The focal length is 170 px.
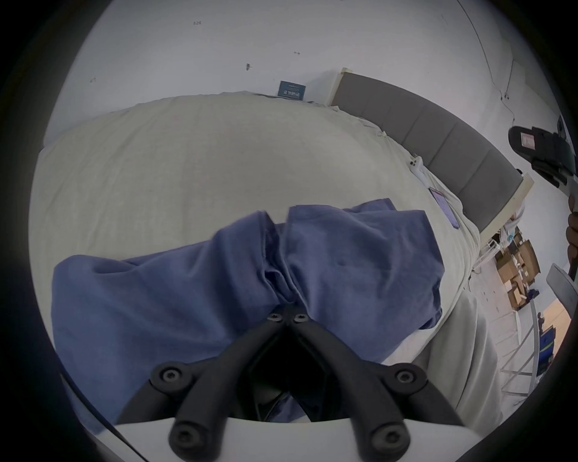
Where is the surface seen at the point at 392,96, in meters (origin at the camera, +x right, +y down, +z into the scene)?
(0.482, -0.633, 0.532)

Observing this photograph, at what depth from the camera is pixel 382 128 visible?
2.086 feet

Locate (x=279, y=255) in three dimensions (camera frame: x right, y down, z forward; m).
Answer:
(-0.008, 0.018, 0.128)

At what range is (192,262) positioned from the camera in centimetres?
11.7

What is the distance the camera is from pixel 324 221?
0.16 meters

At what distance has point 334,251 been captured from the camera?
0.484ft

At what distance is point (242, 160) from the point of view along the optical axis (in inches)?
9.53

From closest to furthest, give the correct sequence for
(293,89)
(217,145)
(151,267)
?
1. (151,267)
2. (217,145)
3. (293,89)

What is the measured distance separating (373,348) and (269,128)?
1.416 feet

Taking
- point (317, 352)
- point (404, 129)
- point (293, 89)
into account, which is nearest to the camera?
point (317, 352)

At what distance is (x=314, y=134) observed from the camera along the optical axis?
0.39 meters

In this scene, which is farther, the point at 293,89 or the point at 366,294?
the point at 293,89

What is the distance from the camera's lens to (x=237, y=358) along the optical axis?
55 millimetres

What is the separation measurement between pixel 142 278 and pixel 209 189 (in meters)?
0.13

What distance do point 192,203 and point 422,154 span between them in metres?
0.77

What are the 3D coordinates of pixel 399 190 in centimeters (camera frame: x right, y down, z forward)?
(25.9, -9.6, 34.1)

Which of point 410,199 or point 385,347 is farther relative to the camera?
point 410,199

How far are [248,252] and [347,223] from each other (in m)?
0.09

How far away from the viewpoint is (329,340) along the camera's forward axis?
0.07 m

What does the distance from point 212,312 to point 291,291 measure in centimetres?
5.8

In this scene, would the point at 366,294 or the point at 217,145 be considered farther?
the point at 217,145

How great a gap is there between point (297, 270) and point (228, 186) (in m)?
0.14

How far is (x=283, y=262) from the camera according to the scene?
4.92 inches
